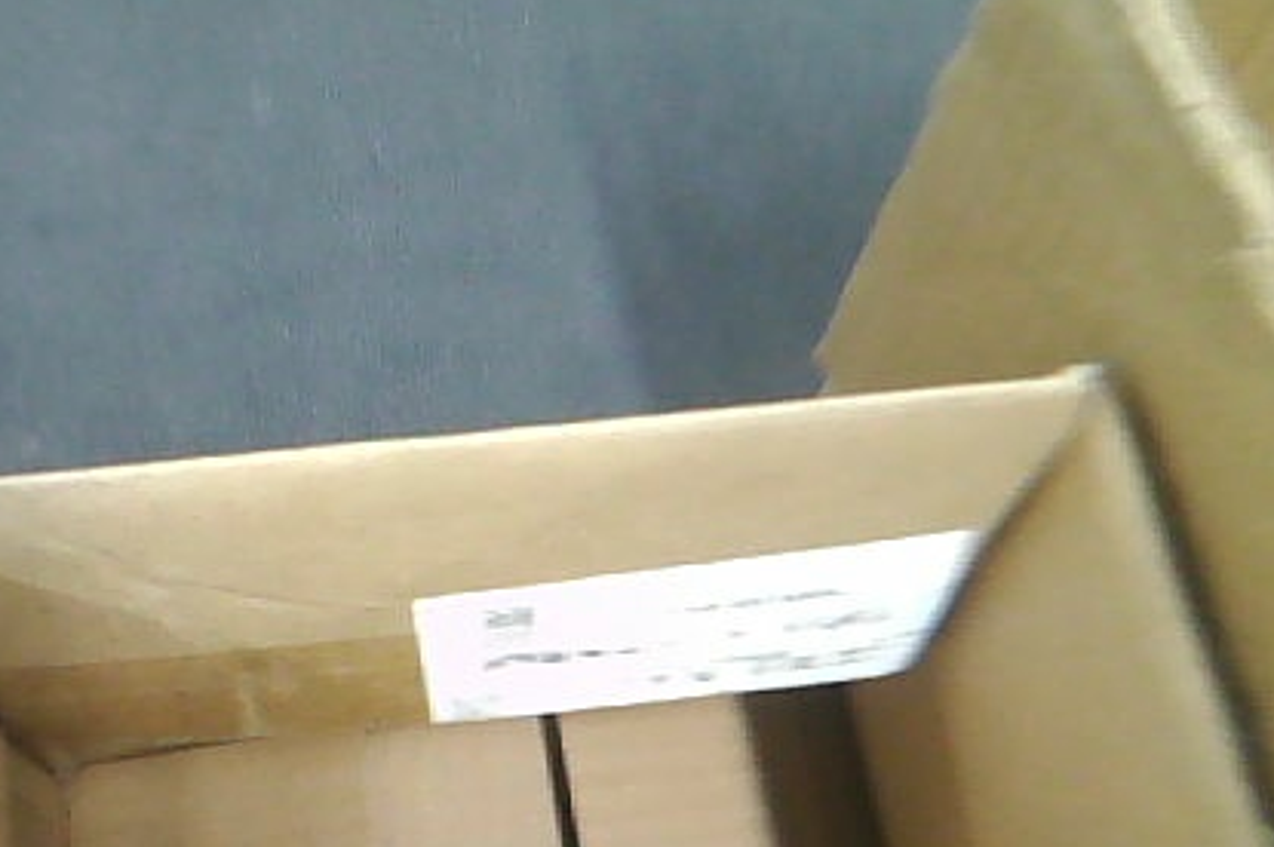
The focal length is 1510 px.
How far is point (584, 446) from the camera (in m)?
0.23
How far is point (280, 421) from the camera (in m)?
0.42
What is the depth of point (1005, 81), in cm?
26.6
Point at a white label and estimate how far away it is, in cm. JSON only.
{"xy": [848, 612], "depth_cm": 29.0}
